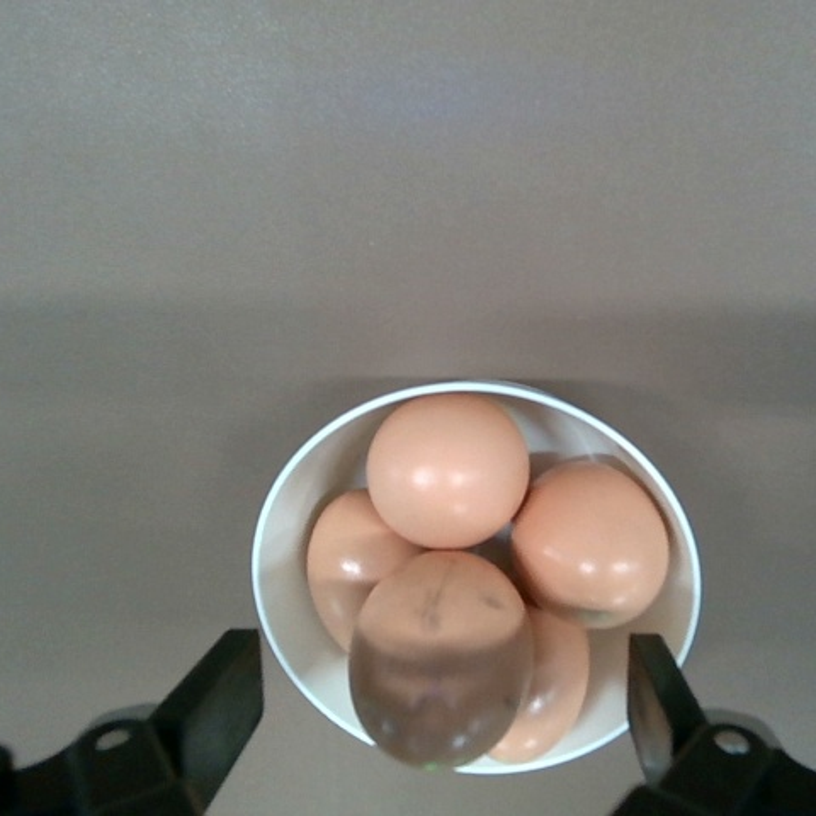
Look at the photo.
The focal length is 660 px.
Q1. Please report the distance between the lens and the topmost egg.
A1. approximately 14cm

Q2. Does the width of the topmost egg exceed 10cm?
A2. no

